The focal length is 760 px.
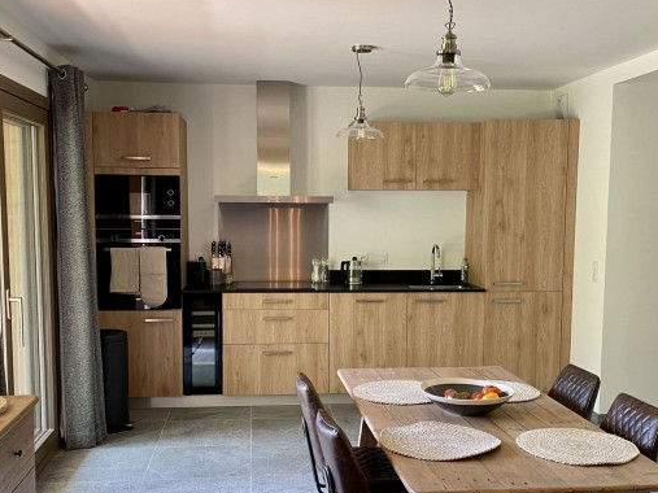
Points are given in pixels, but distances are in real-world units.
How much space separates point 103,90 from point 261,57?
1686 mm

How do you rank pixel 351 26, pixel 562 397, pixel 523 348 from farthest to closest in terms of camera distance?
pixel 523 348, pixel 351 26, pixel 562 397

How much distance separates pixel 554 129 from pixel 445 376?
118 inches

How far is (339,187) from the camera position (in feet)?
20.8

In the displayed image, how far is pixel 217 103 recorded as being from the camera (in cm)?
621

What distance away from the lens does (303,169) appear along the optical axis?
20.7 ft

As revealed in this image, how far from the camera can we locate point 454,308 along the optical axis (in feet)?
19.2

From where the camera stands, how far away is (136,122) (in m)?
5.63

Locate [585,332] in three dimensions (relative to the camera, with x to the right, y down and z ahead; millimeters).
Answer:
(1921, 647, 5652)

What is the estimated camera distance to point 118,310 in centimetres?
568

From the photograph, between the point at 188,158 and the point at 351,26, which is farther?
the point at 188,158

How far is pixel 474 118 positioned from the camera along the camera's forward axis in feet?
20.8

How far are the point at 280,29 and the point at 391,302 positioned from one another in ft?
7.81

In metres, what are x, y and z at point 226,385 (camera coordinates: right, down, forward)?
(-0.78, 1.07, 5.79)

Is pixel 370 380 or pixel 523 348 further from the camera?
pixel 523 348

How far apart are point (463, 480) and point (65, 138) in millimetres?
3537

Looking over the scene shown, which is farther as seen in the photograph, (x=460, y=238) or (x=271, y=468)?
(x=460, y=238)

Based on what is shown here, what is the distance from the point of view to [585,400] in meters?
3.29

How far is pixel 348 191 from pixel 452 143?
3.09ft

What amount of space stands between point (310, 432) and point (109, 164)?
11.1ft

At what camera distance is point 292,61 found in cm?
521

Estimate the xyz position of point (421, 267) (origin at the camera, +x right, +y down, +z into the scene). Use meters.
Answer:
(0.78, 0.18, 6.41)

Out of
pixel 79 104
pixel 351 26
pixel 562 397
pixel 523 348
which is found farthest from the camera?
pixel 523 348
